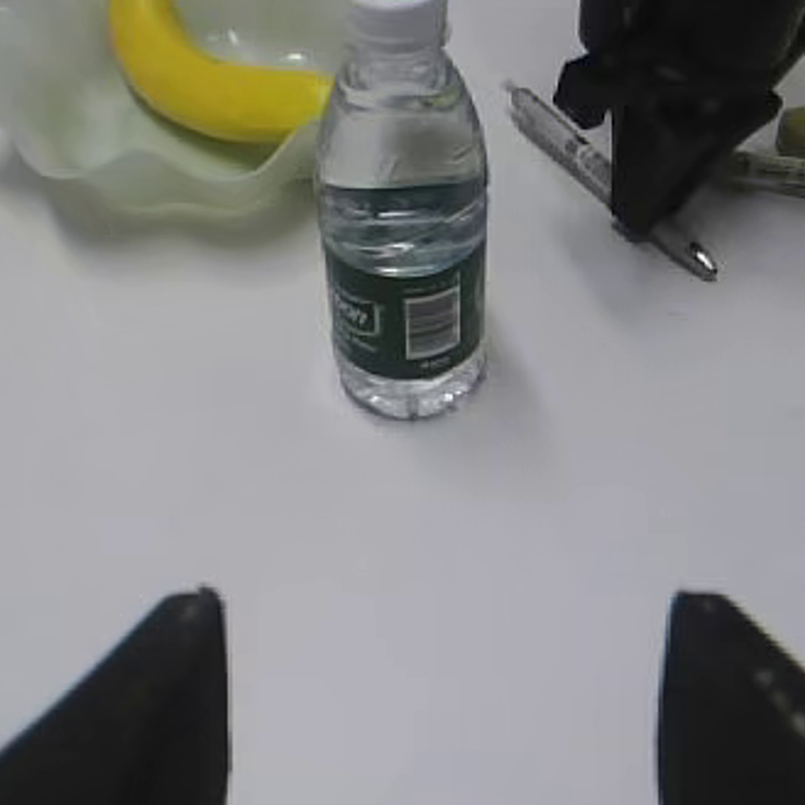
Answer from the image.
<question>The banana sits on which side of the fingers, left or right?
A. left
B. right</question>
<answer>A.</answer>
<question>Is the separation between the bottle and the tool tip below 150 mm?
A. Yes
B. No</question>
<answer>B.</answer>
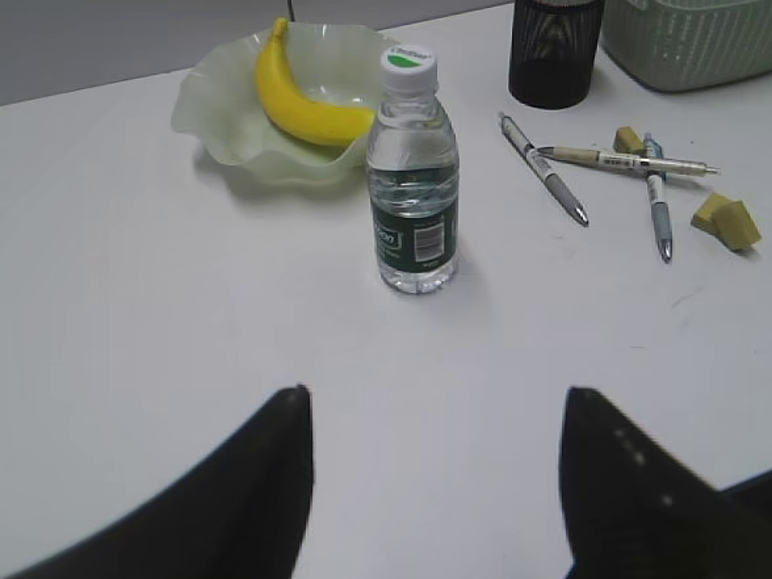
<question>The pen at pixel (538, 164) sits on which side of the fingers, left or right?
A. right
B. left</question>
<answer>A.</answer>
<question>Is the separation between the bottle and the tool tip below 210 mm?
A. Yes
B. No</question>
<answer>B.</answer>
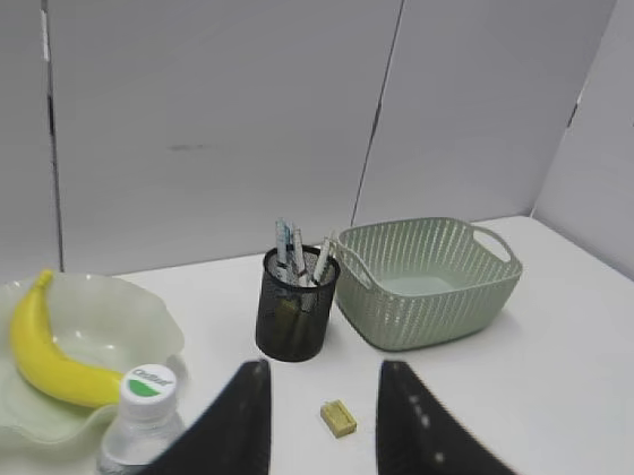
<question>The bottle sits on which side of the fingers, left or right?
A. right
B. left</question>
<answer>B.</answer>
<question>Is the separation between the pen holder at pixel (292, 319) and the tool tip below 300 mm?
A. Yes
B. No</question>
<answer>B.</answer>
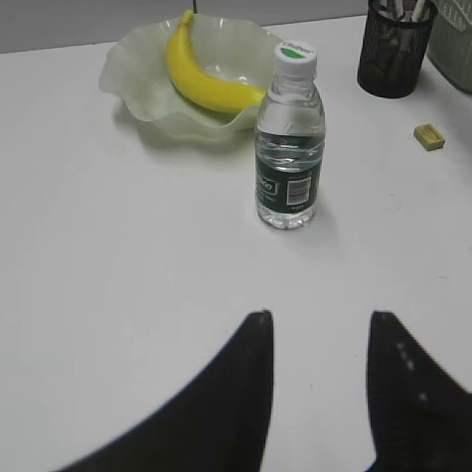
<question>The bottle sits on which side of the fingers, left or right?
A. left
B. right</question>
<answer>A.</answer>
